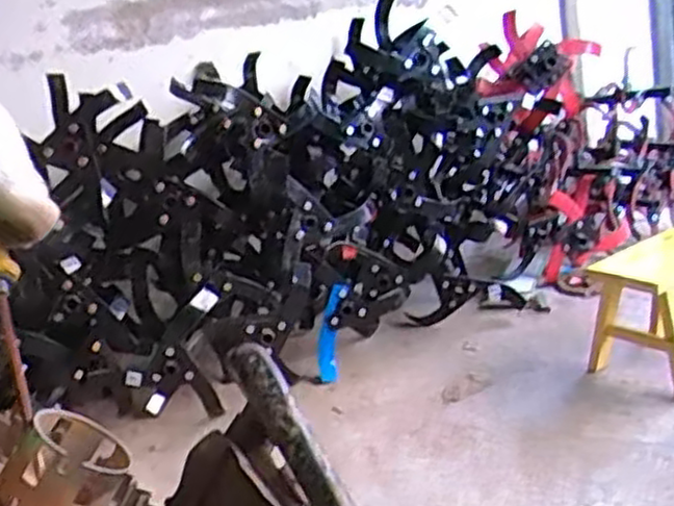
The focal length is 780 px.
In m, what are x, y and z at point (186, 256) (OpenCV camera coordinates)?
(-0.315, 0.008, 1.651)

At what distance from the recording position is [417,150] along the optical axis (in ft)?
6.94

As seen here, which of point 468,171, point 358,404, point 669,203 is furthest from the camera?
point 669,203

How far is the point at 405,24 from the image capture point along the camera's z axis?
2.18m

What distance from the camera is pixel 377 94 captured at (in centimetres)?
193.9

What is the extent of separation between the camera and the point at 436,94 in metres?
1.99

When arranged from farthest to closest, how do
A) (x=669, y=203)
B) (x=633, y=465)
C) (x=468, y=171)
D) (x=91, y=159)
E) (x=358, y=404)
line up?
(x=669, y=203) → (x=468, y=171) → (x=358, y=404) → (x=91, y=159) → (x=633, y=465)

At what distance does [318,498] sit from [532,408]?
1.25 meters

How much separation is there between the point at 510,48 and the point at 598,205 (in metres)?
0.56

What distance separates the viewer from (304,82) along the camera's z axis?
6.329 feet

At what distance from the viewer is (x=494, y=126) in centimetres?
197.9

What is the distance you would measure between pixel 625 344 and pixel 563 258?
490 millimetres

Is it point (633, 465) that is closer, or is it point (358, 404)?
point (633, 465)

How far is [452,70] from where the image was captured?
1.95 m

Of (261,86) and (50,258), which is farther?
(261,86)

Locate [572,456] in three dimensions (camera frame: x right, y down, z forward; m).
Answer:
(0.444, 0.383, 1.458)

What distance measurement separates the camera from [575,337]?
1.88 metres

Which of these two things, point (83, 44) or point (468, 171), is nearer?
point (83, 44)

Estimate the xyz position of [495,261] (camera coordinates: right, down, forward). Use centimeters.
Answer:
(48.5, 2.7, 237.2)

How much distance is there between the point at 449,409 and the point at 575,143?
0.99 meters

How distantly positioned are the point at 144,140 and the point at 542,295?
113.6cm

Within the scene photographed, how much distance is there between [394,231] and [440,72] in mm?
444

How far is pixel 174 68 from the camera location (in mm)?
1873
